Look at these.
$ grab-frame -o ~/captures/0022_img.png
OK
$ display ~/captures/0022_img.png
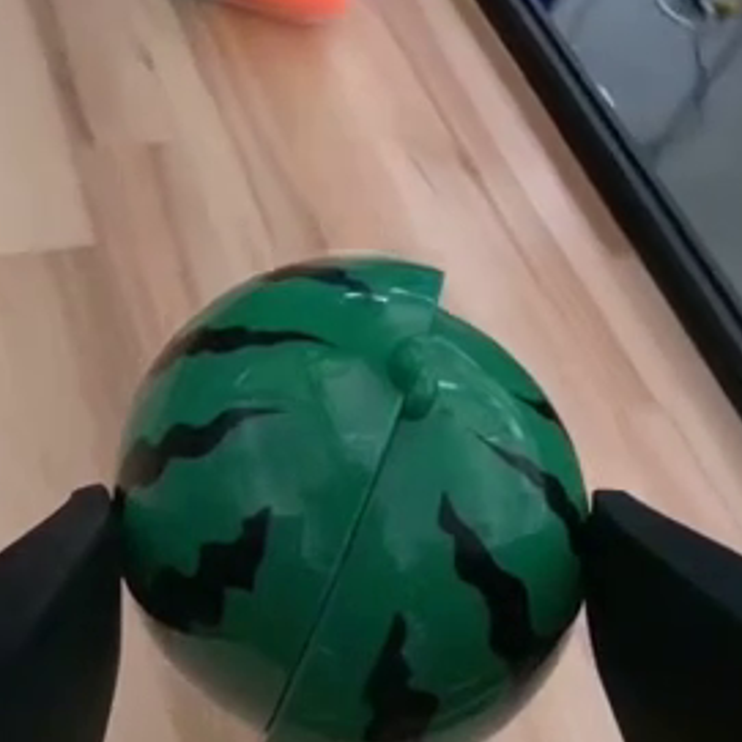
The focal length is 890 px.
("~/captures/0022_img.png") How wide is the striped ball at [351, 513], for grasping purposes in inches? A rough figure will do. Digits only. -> 2
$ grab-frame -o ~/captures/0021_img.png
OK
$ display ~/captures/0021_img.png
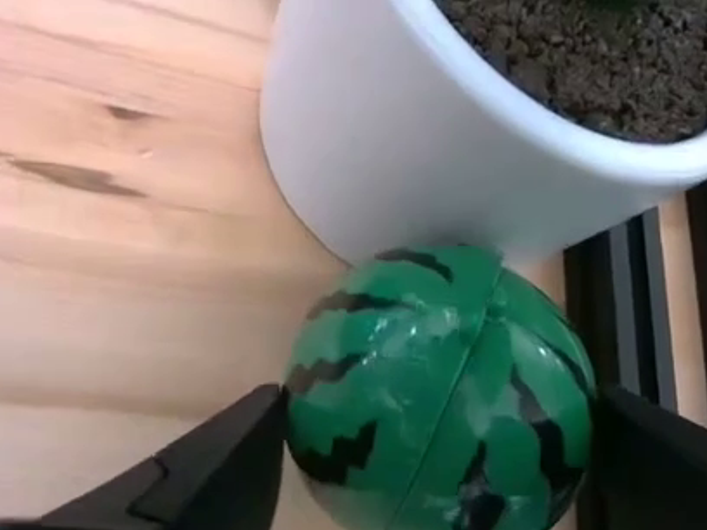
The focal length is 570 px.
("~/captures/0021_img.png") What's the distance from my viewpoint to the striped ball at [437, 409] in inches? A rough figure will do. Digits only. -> 4
